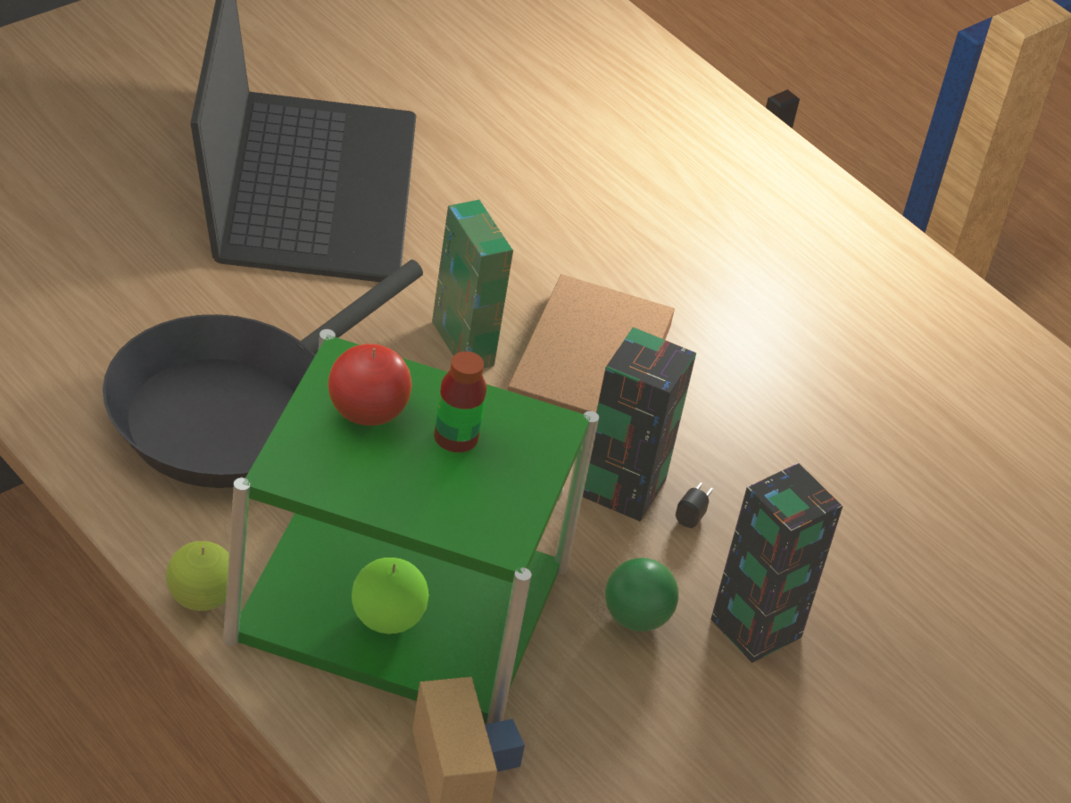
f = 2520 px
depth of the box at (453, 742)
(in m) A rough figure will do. 2.3 meters.
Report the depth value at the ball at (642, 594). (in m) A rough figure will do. 2.5 meters.
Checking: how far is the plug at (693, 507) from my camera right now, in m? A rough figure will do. 2.6 meters.
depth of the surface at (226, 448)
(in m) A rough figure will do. 2.6 meters.
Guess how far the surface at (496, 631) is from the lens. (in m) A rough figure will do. 2.5 meters.
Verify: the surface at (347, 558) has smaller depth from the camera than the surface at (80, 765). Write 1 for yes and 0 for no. 1
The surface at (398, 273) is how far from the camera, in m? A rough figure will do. 2.8 meters.
